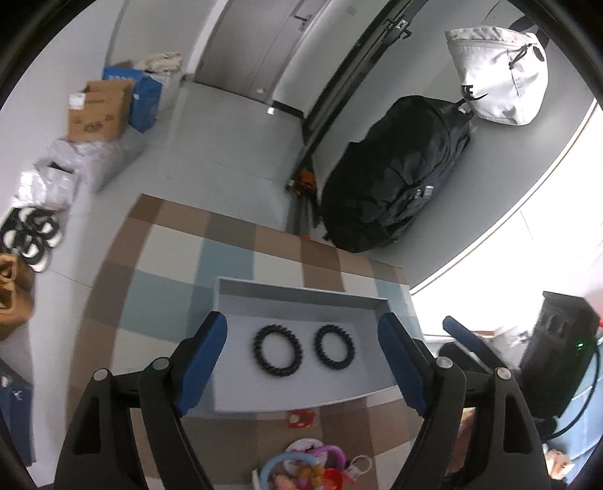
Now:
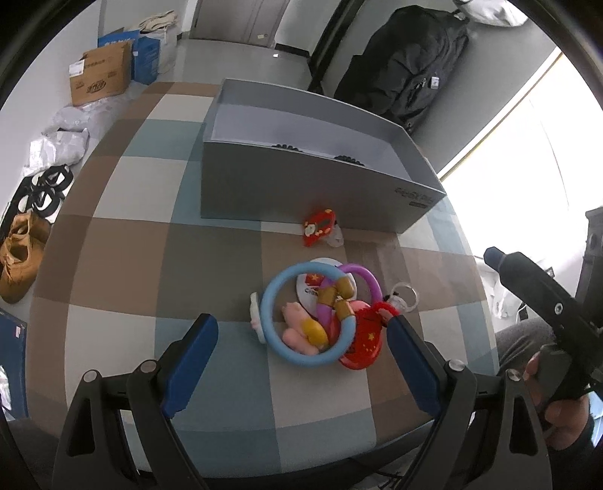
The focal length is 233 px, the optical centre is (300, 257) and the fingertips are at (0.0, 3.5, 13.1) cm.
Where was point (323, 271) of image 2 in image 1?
[302, 458]
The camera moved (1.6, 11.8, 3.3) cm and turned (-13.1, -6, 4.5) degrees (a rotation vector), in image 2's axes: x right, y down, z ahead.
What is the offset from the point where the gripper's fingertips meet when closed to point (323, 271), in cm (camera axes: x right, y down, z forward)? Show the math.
Same point in image 1: (302, 458)
Lens distortion: too large to triangulate
Depth by eye: about 13.3 cm
Right of the camera = (x - centre x) * depth / focal length = (323 - 300) * 13.3 / 233 = 1.3 cm
Down from the camera = (y - centre y) * depth / focal length = (271 - 257) * 13.3 / 233 = 0.8 cm
From the fingertips = (right, down, depth) - fingertips = (1.3, 0.8, 13.3) - (0.0, 3.5, 13.1) = (1.3, -2.7, 0.2) cm
Is that point where the fingertips would close? no
